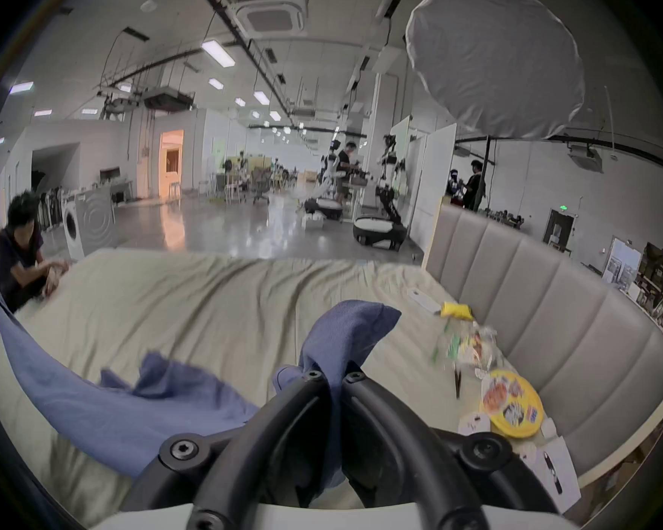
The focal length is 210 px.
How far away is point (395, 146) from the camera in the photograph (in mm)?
2458

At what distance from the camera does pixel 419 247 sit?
2.949 m

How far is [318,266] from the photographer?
92.9 centimetres

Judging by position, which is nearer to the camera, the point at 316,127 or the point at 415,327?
the point at 415,327

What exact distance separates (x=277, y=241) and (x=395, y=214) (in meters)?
1.611

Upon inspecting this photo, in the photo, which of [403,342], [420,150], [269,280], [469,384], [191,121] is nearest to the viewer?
[469,384]

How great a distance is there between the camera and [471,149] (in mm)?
6942

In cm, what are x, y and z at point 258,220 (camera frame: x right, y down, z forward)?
(-130.1, -78.8, 362.7)

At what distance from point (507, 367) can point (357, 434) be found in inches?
25.49

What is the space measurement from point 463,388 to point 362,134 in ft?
23.528

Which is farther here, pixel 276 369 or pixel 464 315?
pixel 464 315

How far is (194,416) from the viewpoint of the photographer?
270 millimetres

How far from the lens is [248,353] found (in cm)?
44.8

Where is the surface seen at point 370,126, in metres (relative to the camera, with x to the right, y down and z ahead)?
(1.041, -3.801, 5.037)

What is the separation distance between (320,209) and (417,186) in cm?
172.2

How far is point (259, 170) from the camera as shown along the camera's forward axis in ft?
14.809

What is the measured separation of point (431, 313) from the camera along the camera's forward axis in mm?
676

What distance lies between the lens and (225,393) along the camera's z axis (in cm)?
33.8

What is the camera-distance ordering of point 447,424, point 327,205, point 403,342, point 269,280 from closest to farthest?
point 447,424 < point 403,342 < point 269,280 < point 327,205

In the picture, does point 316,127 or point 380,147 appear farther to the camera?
point 316,127

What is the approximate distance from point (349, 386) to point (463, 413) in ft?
1.519

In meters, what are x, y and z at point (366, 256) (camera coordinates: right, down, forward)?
(0.415, -0.099, 2.511)

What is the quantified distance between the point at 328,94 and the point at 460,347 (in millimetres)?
7871
